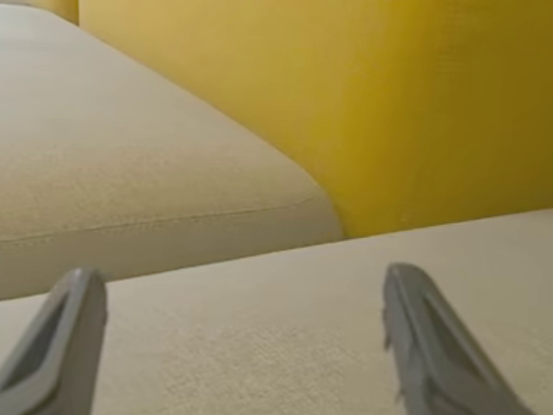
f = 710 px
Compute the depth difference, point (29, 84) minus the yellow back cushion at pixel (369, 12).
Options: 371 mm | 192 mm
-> 192 mm
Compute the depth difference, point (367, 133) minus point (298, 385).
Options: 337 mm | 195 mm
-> 337 mm
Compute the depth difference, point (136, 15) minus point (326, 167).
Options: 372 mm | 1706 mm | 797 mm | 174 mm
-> 372 mm
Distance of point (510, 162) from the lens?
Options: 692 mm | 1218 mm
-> 692 mm
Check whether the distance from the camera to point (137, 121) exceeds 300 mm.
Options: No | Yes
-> Yes
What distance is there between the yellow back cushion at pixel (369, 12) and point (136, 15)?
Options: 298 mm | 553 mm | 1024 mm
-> 553 mm
